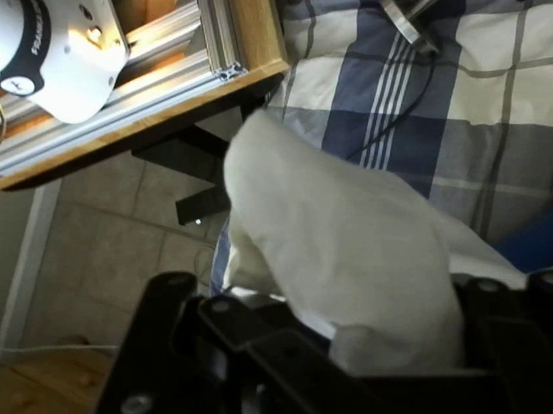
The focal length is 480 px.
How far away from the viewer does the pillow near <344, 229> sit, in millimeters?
127 mm
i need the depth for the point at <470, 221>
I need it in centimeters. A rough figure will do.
57 cm
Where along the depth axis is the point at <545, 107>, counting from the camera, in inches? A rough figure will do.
21 in
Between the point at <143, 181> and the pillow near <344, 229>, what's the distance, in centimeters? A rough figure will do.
164 cm
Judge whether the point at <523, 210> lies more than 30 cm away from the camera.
Yes
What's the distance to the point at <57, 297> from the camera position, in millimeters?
1799 mm
